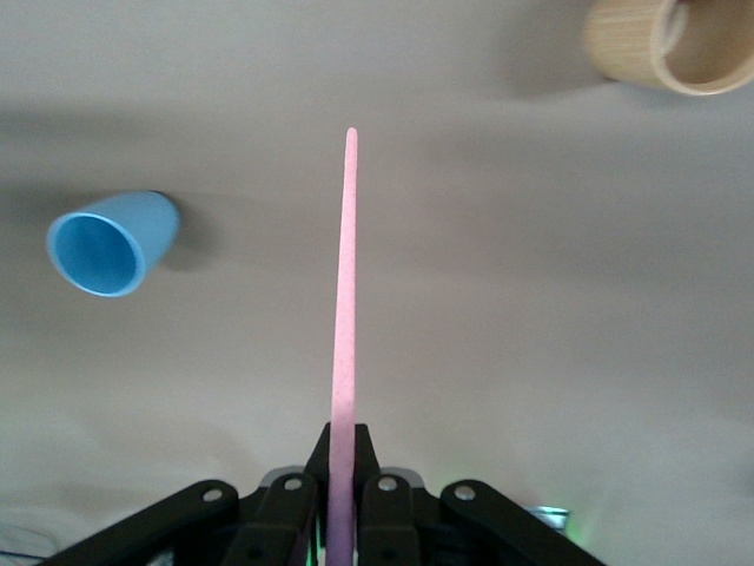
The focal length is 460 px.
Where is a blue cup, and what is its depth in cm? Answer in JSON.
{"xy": [106, 244], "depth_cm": 44.0}
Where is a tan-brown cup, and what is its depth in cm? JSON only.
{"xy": [681, 46], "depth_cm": 36.3}
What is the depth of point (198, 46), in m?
0.400
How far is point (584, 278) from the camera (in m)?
0.496
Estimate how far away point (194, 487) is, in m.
0.111
